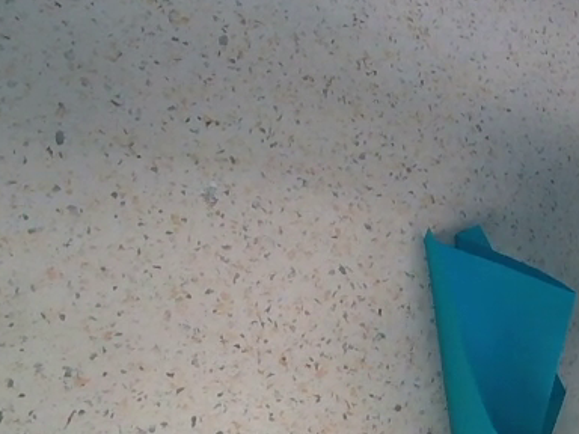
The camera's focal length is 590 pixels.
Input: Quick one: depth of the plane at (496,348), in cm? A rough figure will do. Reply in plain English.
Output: Looking through the camera, the plane at (496,348) is about 30 cm away.
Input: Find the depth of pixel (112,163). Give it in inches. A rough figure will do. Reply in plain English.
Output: In this image, the depth of pixel (112,163) is roughly 9 in.
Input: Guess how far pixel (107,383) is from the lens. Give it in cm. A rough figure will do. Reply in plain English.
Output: Along the camera's viewing axis, pixel (107,383) is 22 cm out.
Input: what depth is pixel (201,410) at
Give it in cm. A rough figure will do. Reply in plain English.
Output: The camera sees pixel (201,410) at a depth of 24 cm.
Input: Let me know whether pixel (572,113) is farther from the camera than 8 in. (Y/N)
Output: Y
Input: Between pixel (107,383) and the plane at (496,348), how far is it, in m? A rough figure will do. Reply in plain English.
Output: From the plane at (496,348) to pixel (107,383) it is 0.19 m.
